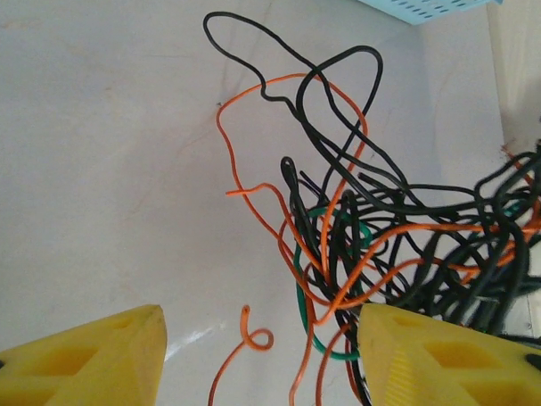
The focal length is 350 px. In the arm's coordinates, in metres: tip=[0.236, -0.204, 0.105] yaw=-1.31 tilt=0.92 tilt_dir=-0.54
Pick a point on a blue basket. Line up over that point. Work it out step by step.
Blue basket: at (417, 0)
Where the gripper would land: (127, 290)
Offset right in the image ~ 0.234 m
Offset up in the image ~ 0.233 m
Image right, in the arm's axes = (cos(yaw), sin(yaw)) = (cos(-1.31), sin(-1.31)) = (0.258, -0.966)
Image up, in the arm's axes = (-sin(yaw), cos(yaw)) = (0.966, 0.258)
Move = offset right * image right + offset up * image up = 0.234 * (0.258, -0.966) + 0.233 * (0.966, 0.258) = (0.285, -0.166) m
New position = tip + move = (0.236, -0.204) + (0.285, -0.166) = (0.521, -0.370) m
Length of the move = sqrt(0.285**2 + (-0.166)**2) = 0.330 m
Lined up before the move (within 0.02 m)? 0.330 >= 0.02, so no
